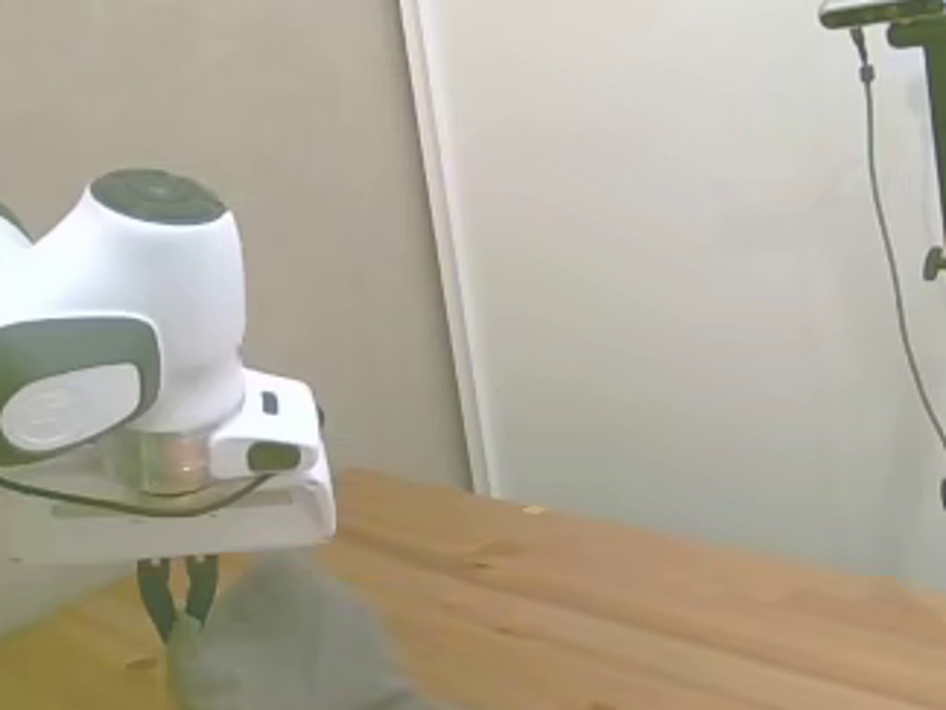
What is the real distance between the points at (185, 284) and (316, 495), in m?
0.186
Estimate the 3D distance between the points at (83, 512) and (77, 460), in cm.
3.6
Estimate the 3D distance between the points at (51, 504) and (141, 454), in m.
0.082
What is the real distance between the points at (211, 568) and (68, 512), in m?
0.104
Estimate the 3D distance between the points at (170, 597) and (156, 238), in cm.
29.0
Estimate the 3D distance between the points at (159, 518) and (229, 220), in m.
0.209
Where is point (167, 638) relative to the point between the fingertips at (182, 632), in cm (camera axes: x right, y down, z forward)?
-0.5, 0.0, -1.6
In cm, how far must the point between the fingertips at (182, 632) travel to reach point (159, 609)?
4.2
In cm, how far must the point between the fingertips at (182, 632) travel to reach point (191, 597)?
4.8
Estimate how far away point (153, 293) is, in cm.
59.0
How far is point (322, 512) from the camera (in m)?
0.738
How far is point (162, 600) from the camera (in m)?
0.760
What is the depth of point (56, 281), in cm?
56.5
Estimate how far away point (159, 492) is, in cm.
68.4
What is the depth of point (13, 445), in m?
0.561
